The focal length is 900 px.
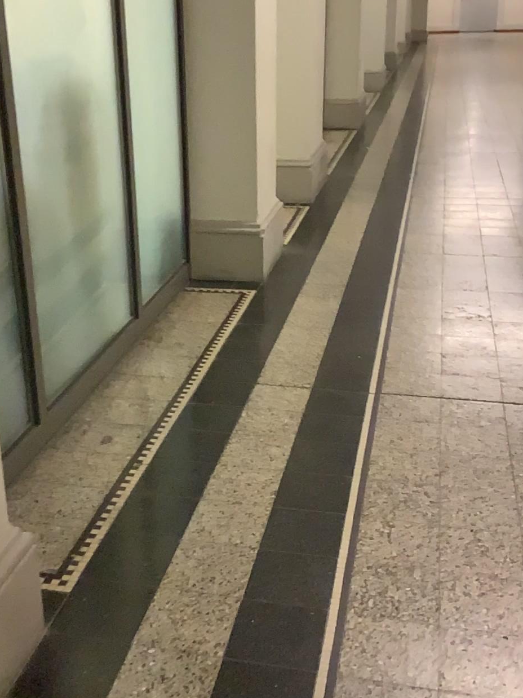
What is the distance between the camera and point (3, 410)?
2610 mm

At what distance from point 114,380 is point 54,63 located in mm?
1147

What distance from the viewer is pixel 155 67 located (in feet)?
13.0

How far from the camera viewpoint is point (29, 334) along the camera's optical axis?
2646 mm

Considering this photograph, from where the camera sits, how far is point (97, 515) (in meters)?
2.43

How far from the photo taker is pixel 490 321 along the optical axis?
3.85m

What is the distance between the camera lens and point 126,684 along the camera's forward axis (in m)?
1.84

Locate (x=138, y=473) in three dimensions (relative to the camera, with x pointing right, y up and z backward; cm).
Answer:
(-36, -37, -265)

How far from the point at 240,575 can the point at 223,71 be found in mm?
2640

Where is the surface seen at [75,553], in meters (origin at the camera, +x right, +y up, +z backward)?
(-0.47, -0.51, -2.25)

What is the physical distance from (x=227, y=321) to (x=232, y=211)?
2.26ft

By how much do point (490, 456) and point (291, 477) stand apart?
23.9 inches

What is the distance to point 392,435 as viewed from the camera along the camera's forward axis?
2898mm

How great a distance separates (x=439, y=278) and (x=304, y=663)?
2.81 m

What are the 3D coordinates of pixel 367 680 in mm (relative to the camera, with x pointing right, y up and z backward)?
(214, -673, -1864)

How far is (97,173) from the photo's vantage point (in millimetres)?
3147

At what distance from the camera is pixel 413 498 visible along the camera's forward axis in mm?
2532
